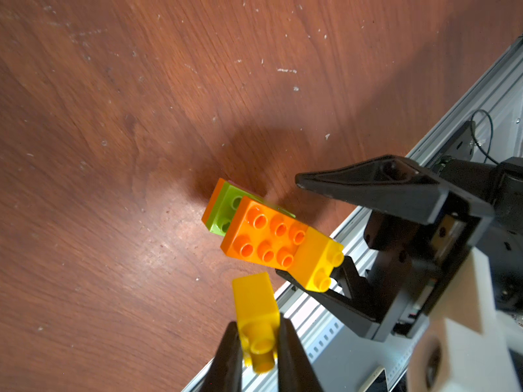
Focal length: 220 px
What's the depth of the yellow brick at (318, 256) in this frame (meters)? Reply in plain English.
In this image, the depth of the yellow brick at (318, 256) is roughly 0.14 meters.
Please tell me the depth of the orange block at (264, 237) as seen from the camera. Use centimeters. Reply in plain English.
The range from the camera to the orange block at (264, 237) is 13 centimeters.
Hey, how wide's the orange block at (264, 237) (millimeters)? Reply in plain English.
A grasp on the orange block at (264, 237) requires a jaw opening of about 32 millimeters.
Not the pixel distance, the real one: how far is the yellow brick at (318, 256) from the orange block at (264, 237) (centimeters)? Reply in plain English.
In the real scene, the yellow brick at (318, 256) and the orange block at (264, 237) are separated by 4 centimeters, point to point.
